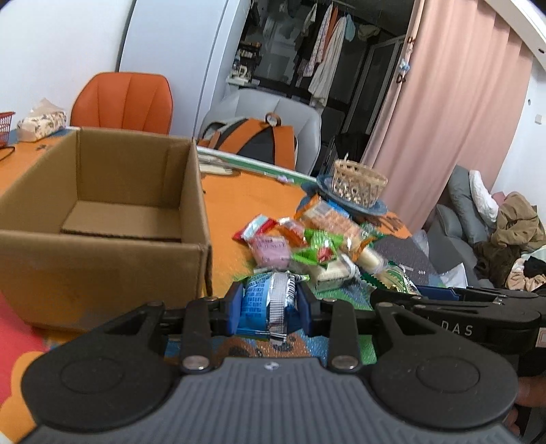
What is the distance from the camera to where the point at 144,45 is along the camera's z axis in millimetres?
856

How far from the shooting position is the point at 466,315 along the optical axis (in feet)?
0.350

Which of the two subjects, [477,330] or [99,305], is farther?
[99,305]

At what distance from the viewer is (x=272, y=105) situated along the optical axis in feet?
3.084

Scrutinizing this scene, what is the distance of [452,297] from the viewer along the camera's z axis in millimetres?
191

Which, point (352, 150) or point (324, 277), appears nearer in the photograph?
point (324, 277)

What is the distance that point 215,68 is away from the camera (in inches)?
38.01

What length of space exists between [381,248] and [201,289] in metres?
0.342

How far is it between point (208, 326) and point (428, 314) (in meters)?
0.126

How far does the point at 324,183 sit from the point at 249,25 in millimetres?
3115

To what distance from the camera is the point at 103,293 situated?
0.120 m

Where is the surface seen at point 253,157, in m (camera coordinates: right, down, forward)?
(-0.058, -0.226, 0.796)

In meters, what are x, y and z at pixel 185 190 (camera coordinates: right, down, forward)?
(-0.095, -0.042, 0.269)

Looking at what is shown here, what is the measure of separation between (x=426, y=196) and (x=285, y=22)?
2.870 meters

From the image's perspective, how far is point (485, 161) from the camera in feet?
5.213

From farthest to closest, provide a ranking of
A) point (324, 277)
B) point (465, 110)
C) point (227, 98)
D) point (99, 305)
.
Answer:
point (465, 110)
point (227, 98)
point (324, 277)
point (99, 305)

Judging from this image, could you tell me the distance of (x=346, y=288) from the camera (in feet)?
0.945

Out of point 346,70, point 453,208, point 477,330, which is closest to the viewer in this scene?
point 477,330

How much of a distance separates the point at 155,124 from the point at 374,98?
7.769 ft

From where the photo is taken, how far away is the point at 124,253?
111 mm

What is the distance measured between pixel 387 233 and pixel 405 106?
4.546 ft

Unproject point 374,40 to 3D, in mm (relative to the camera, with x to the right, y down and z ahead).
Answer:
(1227, -2233, 2238)
